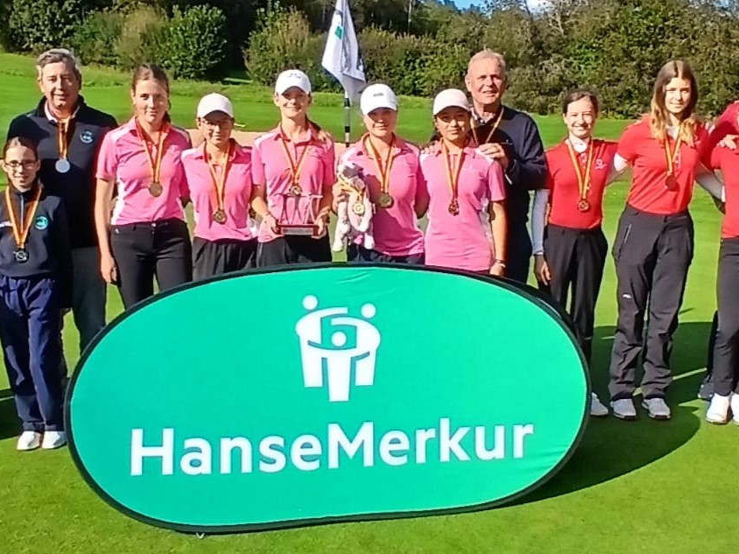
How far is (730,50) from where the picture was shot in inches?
1138

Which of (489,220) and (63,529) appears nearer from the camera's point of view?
(63,529)

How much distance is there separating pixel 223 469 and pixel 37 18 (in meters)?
42.5

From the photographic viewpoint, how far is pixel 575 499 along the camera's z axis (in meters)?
3.88

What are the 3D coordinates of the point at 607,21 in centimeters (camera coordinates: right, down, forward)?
(783, -842, 3061)

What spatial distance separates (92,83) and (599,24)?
16788mm

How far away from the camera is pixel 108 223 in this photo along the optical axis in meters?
4.69

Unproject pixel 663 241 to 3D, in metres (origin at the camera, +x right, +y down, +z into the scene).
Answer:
(1.56, -0.19, 4.95)

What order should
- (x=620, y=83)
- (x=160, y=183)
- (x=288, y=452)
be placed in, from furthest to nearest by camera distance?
1. (x=620, y=83)
2. (x=160, y=183)
3. (x=288, y=452)

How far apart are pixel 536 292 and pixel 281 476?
1.22 metres

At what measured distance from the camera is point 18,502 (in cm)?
387

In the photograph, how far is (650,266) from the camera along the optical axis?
198 inches

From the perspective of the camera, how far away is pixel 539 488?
389cm

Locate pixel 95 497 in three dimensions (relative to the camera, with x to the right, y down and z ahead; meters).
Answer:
(-1.11, 0.90, 3.90)

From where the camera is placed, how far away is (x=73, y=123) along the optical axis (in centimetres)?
476

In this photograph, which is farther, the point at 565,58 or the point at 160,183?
the point at 565,58

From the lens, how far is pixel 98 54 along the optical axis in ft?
130

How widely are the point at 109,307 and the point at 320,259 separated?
2.94m

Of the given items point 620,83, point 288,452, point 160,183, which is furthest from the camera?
point 620,83

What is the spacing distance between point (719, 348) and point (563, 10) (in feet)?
99.6

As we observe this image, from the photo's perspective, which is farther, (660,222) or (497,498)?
(660,222)

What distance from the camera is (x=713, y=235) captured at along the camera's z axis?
10.2 metres

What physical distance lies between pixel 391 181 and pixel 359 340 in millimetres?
1160
